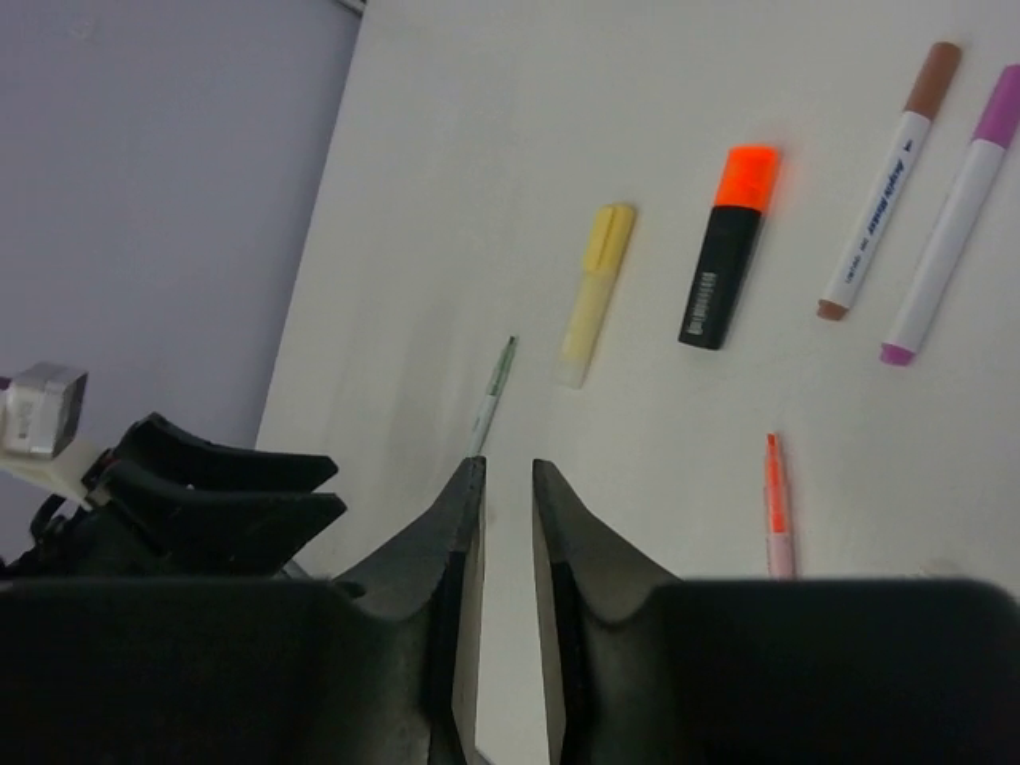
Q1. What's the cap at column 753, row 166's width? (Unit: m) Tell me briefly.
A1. 0.025 m, roughly.

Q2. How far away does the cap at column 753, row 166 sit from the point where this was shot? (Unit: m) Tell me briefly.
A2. Approximately 0.314 m.

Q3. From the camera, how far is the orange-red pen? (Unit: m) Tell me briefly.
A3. Estimated at 0.284 m.

